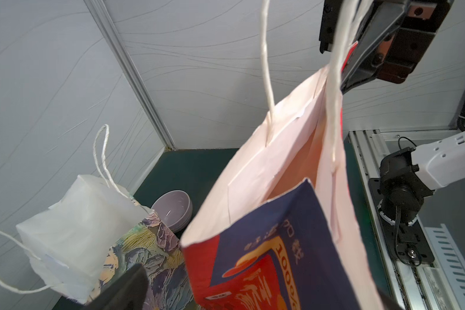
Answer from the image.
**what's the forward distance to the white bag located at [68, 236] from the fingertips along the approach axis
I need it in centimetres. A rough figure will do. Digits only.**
18

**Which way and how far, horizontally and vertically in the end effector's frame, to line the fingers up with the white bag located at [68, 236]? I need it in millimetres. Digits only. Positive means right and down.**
-293, 165

